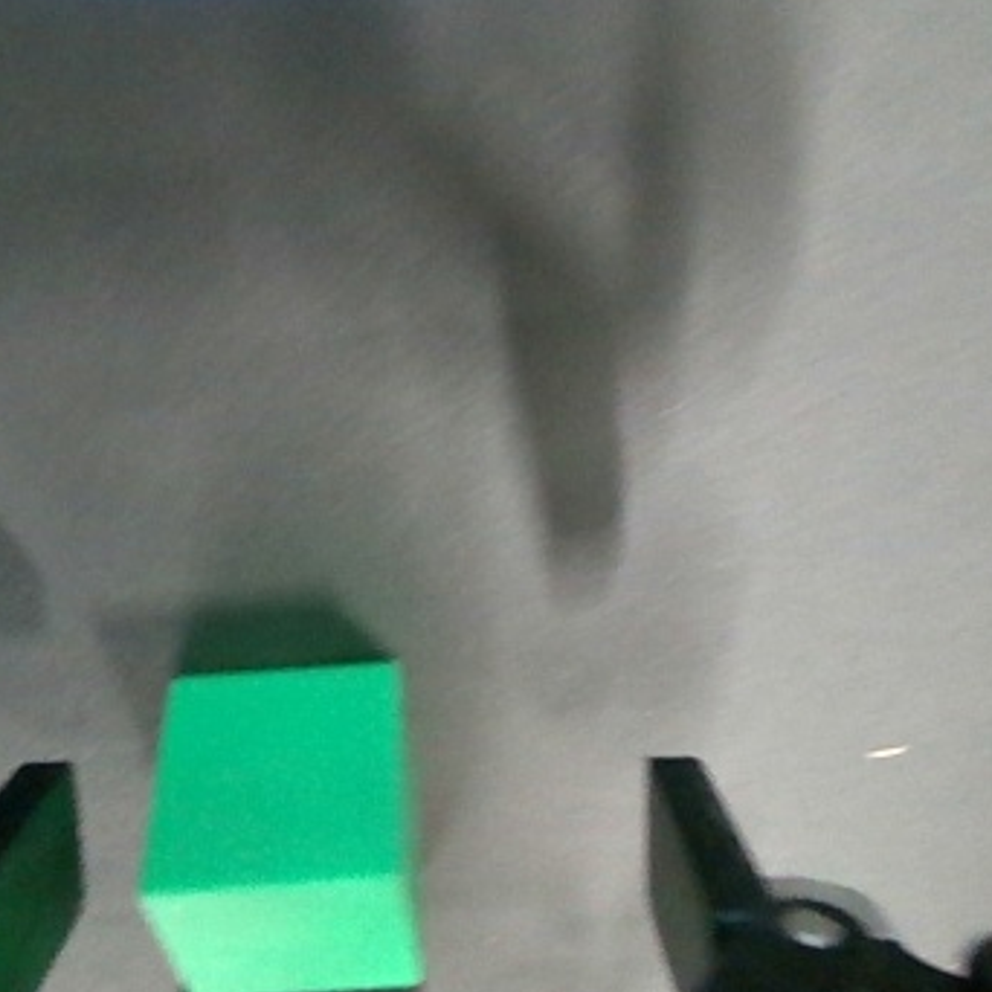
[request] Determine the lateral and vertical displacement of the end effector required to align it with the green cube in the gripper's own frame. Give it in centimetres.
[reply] left: 0.9 cm; up: 1.2 cm
